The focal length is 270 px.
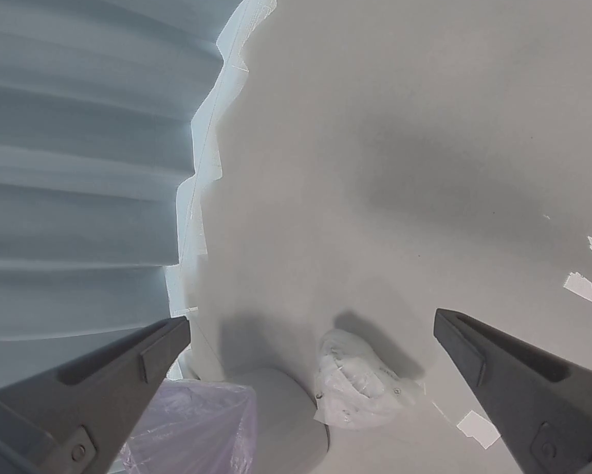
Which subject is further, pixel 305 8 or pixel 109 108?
pixel 109 108

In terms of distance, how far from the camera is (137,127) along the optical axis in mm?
470

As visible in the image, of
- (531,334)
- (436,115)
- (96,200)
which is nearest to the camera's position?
(531,334)

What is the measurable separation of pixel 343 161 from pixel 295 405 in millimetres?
329

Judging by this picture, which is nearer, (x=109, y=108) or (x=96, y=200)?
(x=109, y=108)

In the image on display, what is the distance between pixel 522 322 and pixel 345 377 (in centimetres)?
15.6

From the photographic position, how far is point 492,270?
0.182m

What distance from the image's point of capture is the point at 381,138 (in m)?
0.245

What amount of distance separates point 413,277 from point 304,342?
0.636 ft

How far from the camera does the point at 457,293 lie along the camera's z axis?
20.5cm

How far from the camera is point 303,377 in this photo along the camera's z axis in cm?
37.5

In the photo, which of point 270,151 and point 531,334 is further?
point 270,151

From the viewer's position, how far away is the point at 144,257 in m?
0.553

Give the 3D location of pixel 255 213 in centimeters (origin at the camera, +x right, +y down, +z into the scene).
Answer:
(-6.4, -3.6, 41.8)

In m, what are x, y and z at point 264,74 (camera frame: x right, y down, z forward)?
(-0.054, -0.253, 0.369)

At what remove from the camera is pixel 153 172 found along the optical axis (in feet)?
1.678

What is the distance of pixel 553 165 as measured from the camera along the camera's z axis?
136 mm

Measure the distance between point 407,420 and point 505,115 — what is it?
304 mm

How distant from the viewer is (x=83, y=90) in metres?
0.368

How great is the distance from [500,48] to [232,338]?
1.908 feet

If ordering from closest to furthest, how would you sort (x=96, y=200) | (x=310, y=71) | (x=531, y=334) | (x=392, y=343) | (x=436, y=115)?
(x=531, y=334)
(x=436, y=115)
(x=392, y=343)
(x=310, y=71)
(x=96, y=200)

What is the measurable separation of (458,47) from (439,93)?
47 mm

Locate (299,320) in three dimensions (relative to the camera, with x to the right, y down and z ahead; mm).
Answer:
(4, 116, 368)
